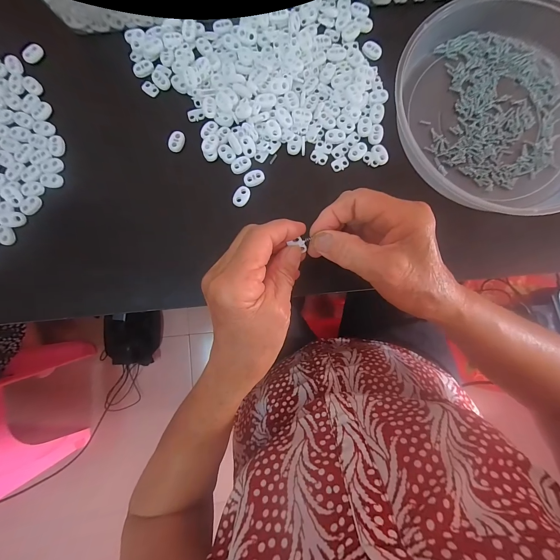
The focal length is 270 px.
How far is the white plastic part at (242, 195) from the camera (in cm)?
29.1
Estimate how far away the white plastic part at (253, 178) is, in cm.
29.4
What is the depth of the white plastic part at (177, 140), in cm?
29.6
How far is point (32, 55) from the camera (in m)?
0.300
